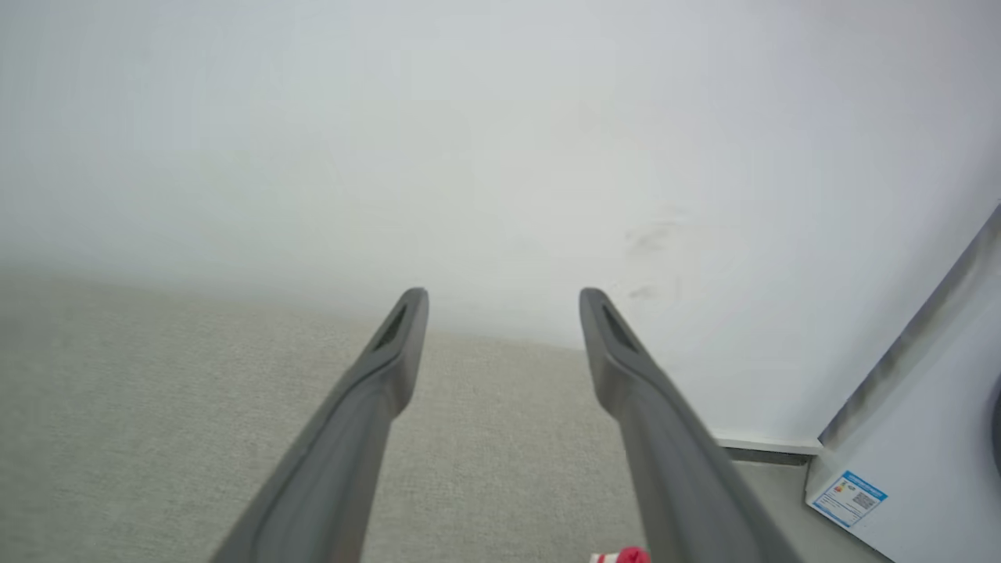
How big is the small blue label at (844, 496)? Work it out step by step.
Actual size: about 8.7 cm
Edge pixels: (833, 483), (863, 518)
Apparent size = sqrt((863 - 833)^2 + (518 - 483)^2) = 46 px
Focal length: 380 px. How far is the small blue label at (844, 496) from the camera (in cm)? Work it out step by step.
Depth = focal length * actual size / apparent size = 380 * 8.7 / 46 = 71.9 cm
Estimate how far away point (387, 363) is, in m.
0.09
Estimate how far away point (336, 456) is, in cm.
6.7
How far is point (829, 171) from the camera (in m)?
0.55
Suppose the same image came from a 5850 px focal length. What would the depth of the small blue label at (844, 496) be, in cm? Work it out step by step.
Depth = focal length * actual size / apparent size = 5850 * 8.7 / 46 = 1106.4 cm
